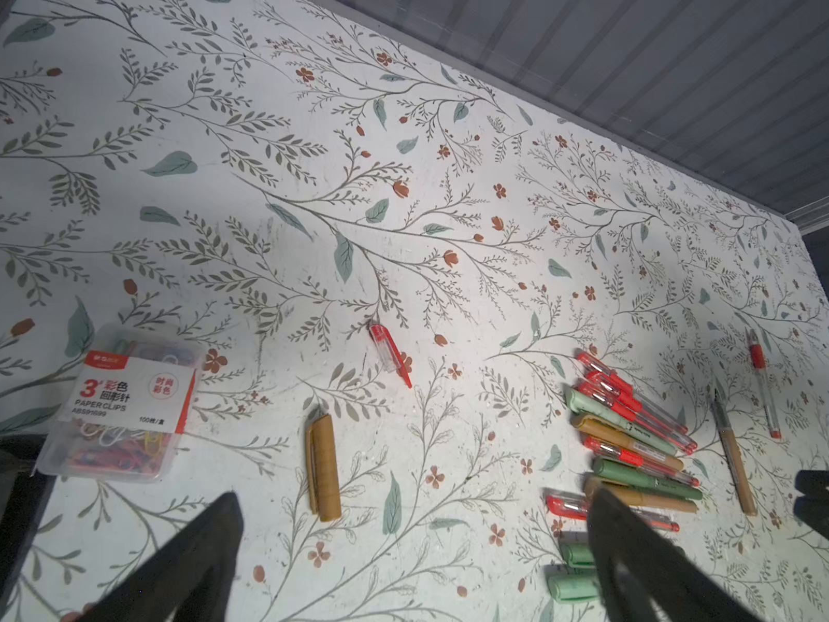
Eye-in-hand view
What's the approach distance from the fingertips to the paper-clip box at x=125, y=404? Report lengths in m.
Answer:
About 0.073 metres along the axis.
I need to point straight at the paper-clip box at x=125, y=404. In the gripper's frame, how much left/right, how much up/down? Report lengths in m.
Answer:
It's 0.142 metres to the left and 0.029 metres down.
